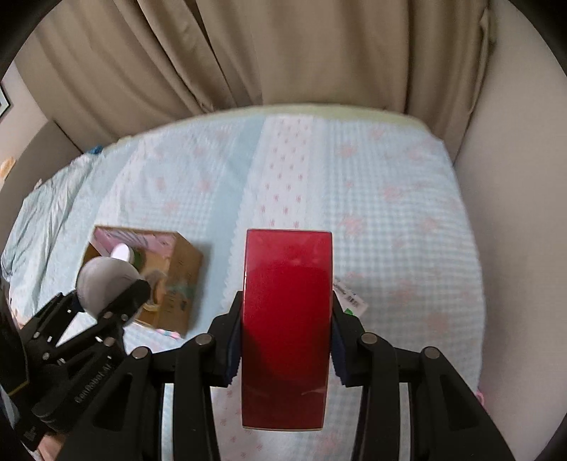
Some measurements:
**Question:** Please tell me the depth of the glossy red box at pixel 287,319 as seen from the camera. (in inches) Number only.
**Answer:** 3.6

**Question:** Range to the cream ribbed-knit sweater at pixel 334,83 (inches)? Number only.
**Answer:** Not in frame.

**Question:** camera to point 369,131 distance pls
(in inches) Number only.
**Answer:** 19.7

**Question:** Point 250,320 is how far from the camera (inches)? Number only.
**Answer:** 3.6

